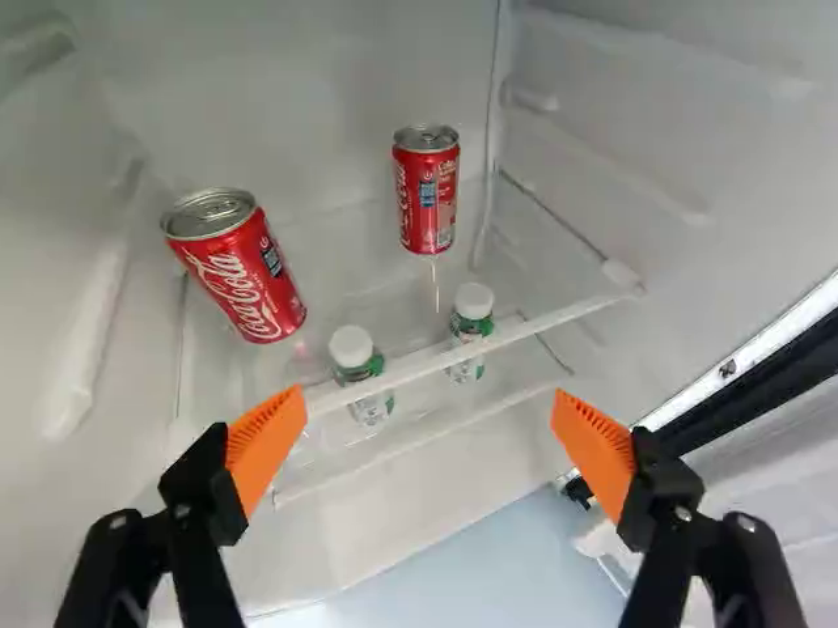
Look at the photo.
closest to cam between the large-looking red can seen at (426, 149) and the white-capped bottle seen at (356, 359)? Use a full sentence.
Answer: Looking at the large-looking red can seen at (426, 149) and the white-capped bottle seen at (356, 359), what sits nearer the lens is the large-looking red can.
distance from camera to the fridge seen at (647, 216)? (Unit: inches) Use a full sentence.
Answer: The camera is separated from the fridge seen at (647, 216) by 10.5 inches.
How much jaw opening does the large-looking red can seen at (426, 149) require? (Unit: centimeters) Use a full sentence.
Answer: To grasp the large-looking red can seen at (426, 149), the gripper must open about 5.2 centimeters.
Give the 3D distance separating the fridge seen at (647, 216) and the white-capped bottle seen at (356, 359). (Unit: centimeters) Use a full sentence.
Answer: A straight line from the fridge seen at (647, 216) to the white-capped bottle seen at (356, 359) would be 28.5 centimeters long.
